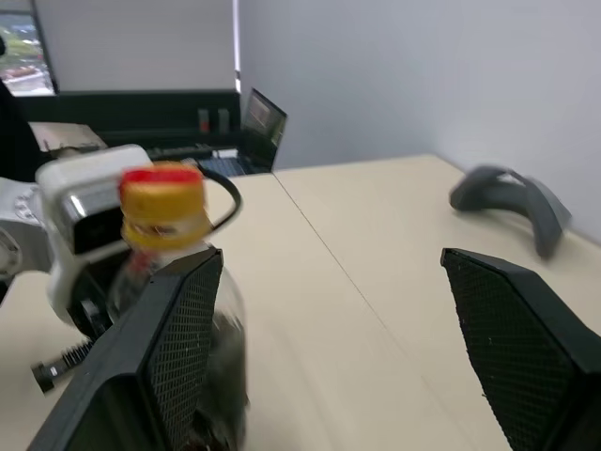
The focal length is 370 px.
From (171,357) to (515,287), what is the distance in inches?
2.65

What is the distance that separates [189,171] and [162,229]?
0.91 inches

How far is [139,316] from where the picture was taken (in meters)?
0.067

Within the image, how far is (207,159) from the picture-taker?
1013mm

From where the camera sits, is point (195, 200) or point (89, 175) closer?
point (195, 200)

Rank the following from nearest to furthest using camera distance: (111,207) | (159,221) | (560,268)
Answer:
1. (159,221)
2. (111,207)
3. (560,268)

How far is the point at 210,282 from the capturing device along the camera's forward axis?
0.092 m

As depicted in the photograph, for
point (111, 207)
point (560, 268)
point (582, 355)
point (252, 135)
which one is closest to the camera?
point (582, 355)

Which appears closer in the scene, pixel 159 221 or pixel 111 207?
pixel 159 221

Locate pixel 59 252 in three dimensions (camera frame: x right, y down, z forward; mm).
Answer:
(-118, 12, 180)

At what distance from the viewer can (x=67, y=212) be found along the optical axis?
159 mm

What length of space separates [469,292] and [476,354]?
0.57 inches

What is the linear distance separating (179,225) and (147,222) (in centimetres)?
1.0

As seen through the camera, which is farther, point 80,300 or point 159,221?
point 80,300

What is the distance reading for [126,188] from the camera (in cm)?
12.3

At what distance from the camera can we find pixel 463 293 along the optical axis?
0.302 feet

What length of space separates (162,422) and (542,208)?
57.4 centimetres

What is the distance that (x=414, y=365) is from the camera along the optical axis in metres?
0.355

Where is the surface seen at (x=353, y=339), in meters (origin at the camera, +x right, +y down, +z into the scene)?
(0.058, 0.115, 0.379)

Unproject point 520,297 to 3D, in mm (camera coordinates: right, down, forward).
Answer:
(43, 13, 70)

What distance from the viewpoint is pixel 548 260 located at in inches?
20.05

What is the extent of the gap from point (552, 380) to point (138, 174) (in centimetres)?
12.5

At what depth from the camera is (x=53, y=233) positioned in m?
0.176
